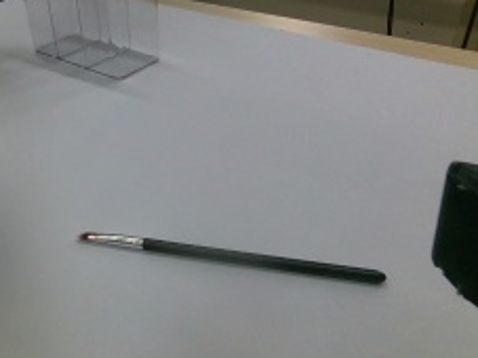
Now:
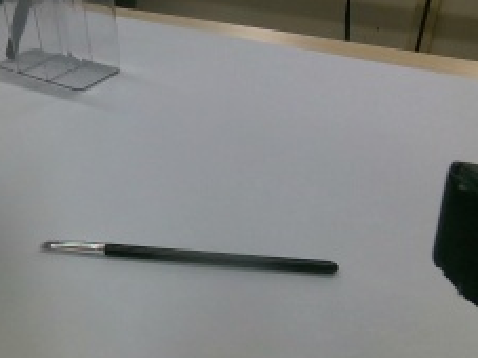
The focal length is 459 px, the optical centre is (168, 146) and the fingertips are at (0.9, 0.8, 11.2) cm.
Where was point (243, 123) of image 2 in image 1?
[283, 119]
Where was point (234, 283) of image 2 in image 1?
[274, 287]
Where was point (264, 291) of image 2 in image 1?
[305, 297]
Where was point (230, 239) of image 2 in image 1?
[270, 240]
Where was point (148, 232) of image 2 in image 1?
[182, 228]
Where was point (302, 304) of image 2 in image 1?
[345, 313]
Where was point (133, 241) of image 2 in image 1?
[172, 236]
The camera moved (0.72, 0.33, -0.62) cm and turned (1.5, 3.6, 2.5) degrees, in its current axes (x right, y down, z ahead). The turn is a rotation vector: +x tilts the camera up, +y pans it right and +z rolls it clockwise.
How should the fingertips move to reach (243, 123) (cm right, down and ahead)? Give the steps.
In image 1: (283, 119)
Lens distortion: small, but the parallax is too slight for a reliable depth
Depth: about 35.1 cm
Right of the camera = (x - centre x) * depth / focal length = (243 - 168) * 35.1 / 459 = 5.7 cm
Down from the camera = (y - centre y) * depth / focal length = (123 - 146) * 35.1 / 459 = -1.8 cm
Offset = (right, down, depth) - fingertips = (5.7, -1.8, 35.1) - (0.9, 0.8, 11.2) = (4.8, -2.6, 23.9) cm
Would the fingertips close on that exact spot? no
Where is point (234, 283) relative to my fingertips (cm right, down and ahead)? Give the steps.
In image 1: (274, 287)
Lens distortion: small
Corrected for the turn = (274, 287) rotated by (-1.5, -3.6, -2.5) degrees = (251, 294)
Shift in x = 251 - 234 = 17 px
Pixels from centre = 251 - 168 = 83 px
Depth = (focal length * move right - pixels from centre * move ahead) / shift = (459 * 0.72 - 83 * (-0.62)) / 17 = (330.48 - (-51.46)) / 17 = 381.94 / 17 = 22.5 cm
Right of the camera = (x - centre x) * depth / focal length = (234 - 168) * 22.5 / 459 = 3.2 cm
Down from the camera = (y - centre y) * depth / focal length = (283 - 146) * 22.5 / 459 = 6.7 cm
Offset = (right, down, depth) - fingertips = (3.2, 6.7, 22.5) - (0.9, 0.8, 11.2) = (2.3, 5.9, 11.3) cm
Would the fingertips close on that exact spot? no
